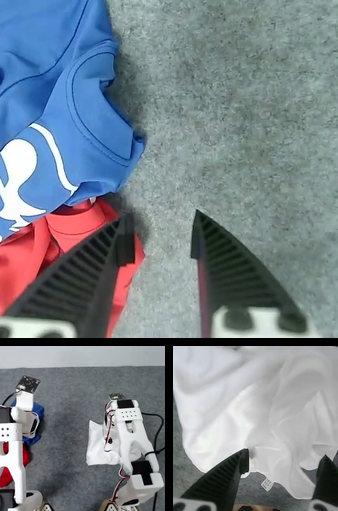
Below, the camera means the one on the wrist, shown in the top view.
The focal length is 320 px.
* **depth of the red shirt at pixel <12, 274> (inches):** 9.0
* **camera range to the spot at pixel <318, 321> (inches):** 10.4
* **measured depth of the spot at pixel <319, 147> (inches):** 9.9
